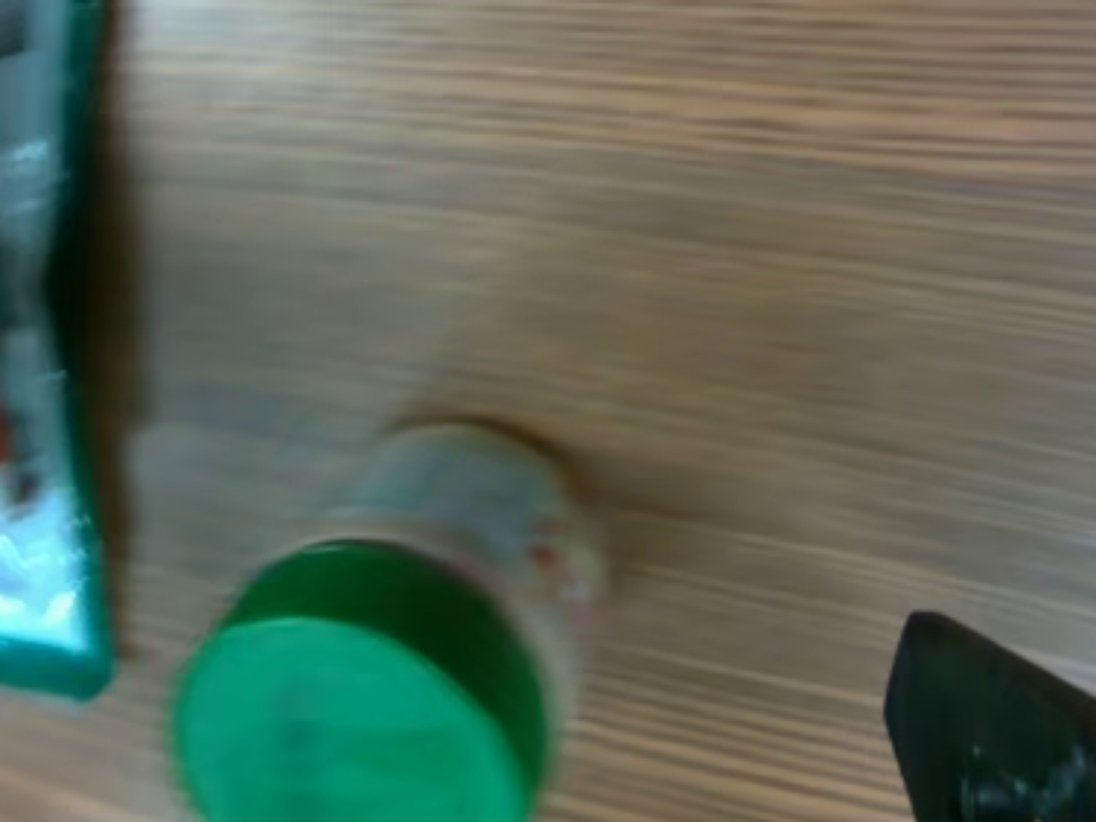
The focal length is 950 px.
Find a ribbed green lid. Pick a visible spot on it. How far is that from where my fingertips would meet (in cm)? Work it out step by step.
Where the fingertips would meet: at (431, 658), depth ≈ 9.5 cm
Ribbed green lid: at (362, 706), depth ≈ 15.0 cm
Forward = object depth - fingertip depth = 15.0 - 9.5 = 5.5 cm
Right of the fingertips ≈ -1.1 cm
Down from the fingertips ≈ 2.8 cm
Straight-line distance = √(forward² + right² + down²) = √(5.5² + (-1.1)² + 2.8²) = 6.3 cm
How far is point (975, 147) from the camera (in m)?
0.17
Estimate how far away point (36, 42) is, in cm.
21.5
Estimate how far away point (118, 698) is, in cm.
28.9
